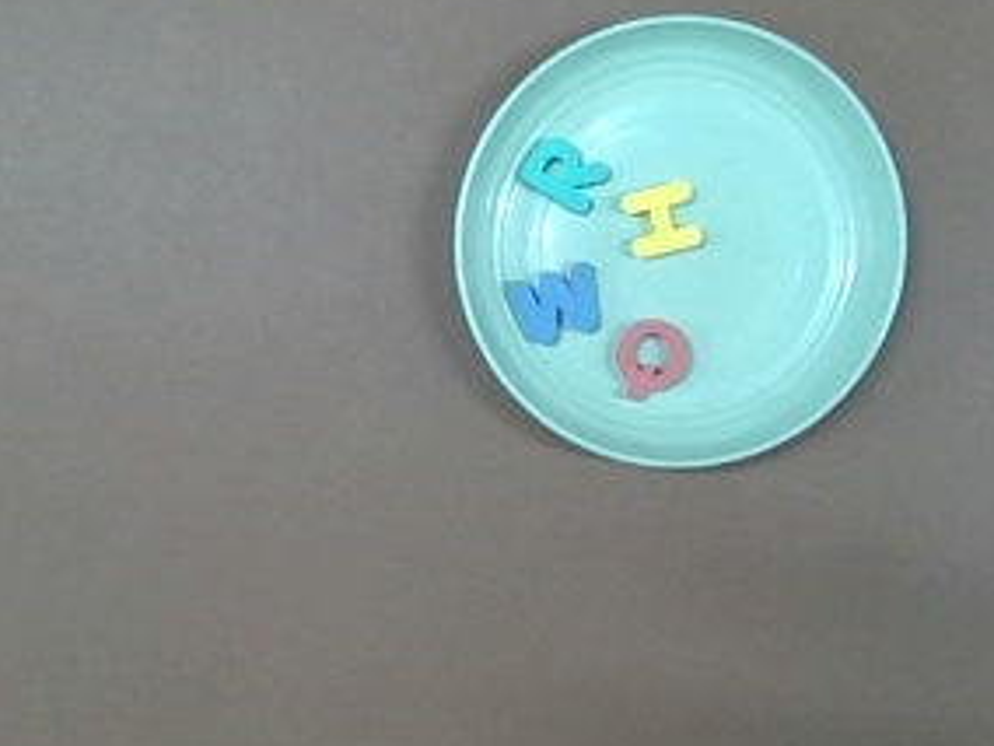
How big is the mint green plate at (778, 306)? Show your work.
True size ≈ 20.0 cm
Edges: (680, 19), (680, 467)
Apparent size = 467 − 19 = 448 px
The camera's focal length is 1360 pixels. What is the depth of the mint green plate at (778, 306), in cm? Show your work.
Distance from the camera = focal length × true size ÷ apparent size = 1360 × 20.0 ÷ 448 = 60.7 cm
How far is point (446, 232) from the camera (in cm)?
63.3
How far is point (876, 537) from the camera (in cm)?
63.5
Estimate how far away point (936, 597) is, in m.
0.636
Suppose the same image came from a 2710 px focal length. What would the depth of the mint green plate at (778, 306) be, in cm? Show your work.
Distance from the camera = focal length × true size ÷ apparent size = 2710 × 20.0 ÷ 448 = 121.0 cm
